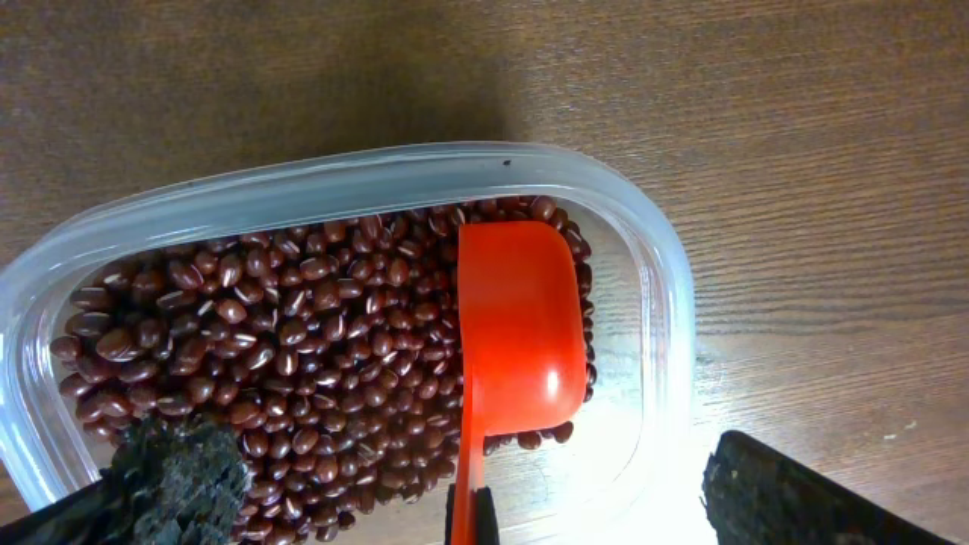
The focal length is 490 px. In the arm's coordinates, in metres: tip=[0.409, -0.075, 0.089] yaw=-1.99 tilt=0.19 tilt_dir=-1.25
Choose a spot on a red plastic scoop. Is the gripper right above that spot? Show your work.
Red plastic scoop: pixel (520, 312)
Going straight down, the gripper lands at: (455, 339)
Error right in the image ≈ 0.015 m
Error up in the image ≈ 0.015 m
Image right, in the arm's axes = (cos(yaw), sin(yaw)) = (cos(-1.99), sin(-1.99)) = (-0.407, -0.913)
Image up, in the arm's axes = (-sin(yaw), cos(yaw)) = (0.913, -0.407)
Move = error right × image right + error up × image up = 0.015 × (-0.407, -0.913) + 0.015 × (0.913, -0.407) = (0.008, -0.020) m
Target = tip + move = (0.409, -0.075) + (0.008, -0.020) = (0.417, -0.095) m
Length of the move = √(0.008² + (-0.020)²) = 0.022 m
Lined up (within 0.02 m)? 0.022 ≥ 0.02, so no
